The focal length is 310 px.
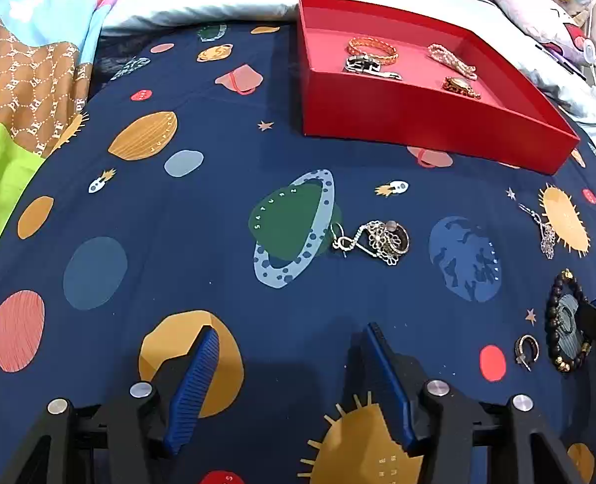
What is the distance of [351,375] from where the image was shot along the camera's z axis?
119 millimetres

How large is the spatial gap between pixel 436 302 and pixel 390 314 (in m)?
0.027

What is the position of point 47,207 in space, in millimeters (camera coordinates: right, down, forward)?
(-163, -24, 149)

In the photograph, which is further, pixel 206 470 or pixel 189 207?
pixel 189 207

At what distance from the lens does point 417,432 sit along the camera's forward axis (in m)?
0.061

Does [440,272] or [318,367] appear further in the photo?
[440,272]

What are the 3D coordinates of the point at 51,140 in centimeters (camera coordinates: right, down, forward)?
(-24.2, -10.3, 21.6)

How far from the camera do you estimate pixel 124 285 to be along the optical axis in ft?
0.425

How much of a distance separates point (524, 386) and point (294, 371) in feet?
0.411

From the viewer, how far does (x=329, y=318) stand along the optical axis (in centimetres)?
13.2

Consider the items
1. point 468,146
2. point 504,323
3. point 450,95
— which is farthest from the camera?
point 468,146

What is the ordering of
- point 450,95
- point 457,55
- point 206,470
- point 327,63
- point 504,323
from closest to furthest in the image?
1. point 206,470
2. point 504,323
3. point 450,95
4. point 327,63
5. point 457,55

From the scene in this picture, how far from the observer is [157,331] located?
12.0 centimetres

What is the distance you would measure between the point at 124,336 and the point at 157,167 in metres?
0.104

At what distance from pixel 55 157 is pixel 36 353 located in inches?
6.04

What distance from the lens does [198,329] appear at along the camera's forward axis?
4.85 inches

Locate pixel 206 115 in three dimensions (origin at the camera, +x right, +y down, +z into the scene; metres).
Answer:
(-0.065, -0.092, 0.200)

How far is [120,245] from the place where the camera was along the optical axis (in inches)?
5.52

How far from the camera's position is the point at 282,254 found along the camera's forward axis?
14.6 centimetres

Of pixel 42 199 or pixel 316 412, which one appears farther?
pixel 42 199

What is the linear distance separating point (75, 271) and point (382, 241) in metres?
0.162

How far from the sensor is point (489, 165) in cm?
19.7

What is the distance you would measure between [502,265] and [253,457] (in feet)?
0.548
